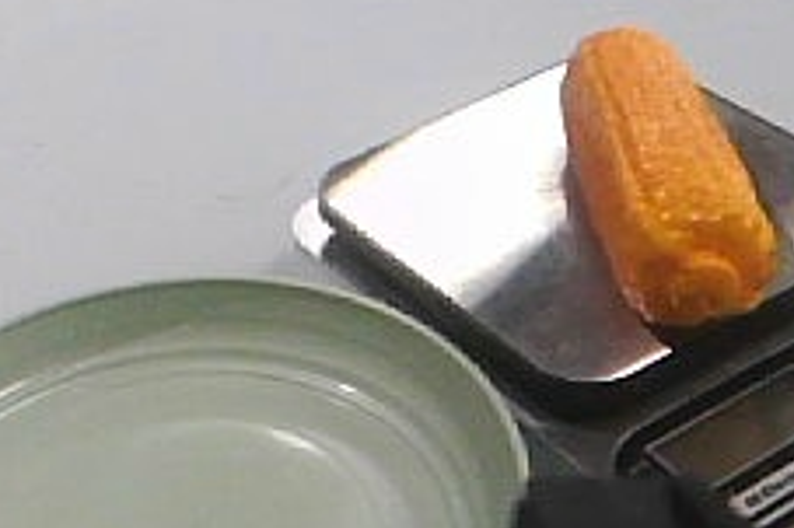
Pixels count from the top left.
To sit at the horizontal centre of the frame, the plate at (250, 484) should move right.
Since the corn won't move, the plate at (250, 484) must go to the right in the image to meet it.
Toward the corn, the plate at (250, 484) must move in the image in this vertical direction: up.
